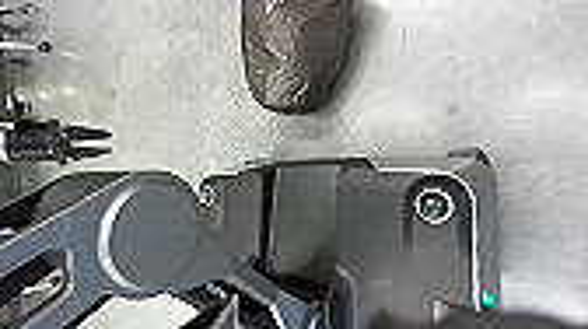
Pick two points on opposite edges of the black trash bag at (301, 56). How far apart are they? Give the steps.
True size ≈ 24.0 cm
Opposite edges: (246, 56), (344, 56)
Size in pixels = 344 − 246 = 98 px
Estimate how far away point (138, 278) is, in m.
0.294
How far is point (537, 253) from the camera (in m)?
0.636
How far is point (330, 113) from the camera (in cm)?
88.8
